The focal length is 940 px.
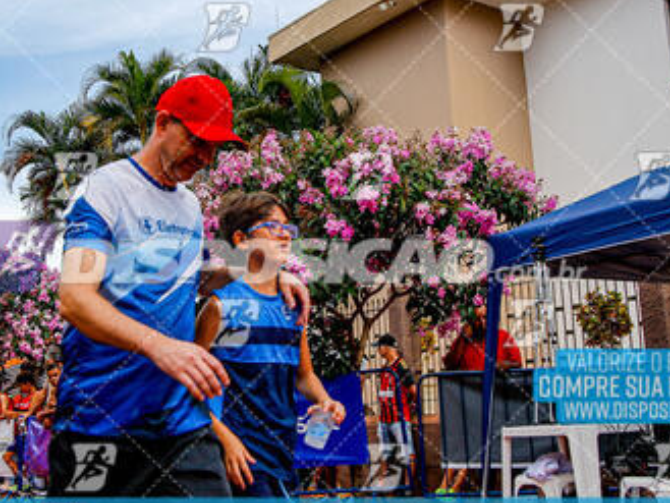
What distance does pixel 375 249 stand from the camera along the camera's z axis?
35.0 ft

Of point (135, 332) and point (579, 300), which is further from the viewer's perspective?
point (579, 300)

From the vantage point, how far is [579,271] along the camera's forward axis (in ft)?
28.7

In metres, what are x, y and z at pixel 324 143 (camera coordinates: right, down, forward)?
(-0.12, -1.26, 10.93)

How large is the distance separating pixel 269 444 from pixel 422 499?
16.4 ft

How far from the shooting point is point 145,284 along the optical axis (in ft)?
9.38

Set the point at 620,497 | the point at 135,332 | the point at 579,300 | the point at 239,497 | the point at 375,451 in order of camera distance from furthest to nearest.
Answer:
the point at 579,300
the point at 375,451
the point at 620,497
the point at 239,497
the point at 135,332

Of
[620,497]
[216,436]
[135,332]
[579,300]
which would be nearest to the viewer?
[135,332]

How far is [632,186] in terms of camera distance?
7.43 meters

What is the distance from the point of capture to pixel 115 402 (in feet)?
9.05

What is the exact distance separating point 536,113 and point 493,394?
1181 cm

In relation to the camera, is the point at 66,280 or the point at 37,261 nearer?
the point at 66,280

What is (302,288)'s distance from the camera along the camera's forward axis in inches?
155

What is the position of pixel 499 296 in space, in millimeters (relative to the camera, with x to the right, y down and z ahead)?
(1333, 360, 7841)

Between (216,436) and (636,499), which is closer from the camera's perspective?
(216,436)

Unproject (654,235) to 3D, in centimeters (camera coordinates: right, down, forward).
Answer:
(225, -12, 688)

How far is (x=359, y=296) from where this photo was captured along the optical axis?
1095 cm

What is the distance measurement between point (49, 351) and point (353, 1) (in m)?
10.7

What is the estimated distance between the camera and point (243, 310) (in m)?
3.88

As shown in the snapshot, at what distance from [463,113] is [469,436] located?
1097 cm

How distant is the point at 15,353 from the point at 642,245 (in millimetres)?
17597

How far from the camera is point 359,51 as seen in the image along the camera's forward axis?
66.6 feet

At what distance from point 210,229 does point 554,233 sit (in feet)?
17.2
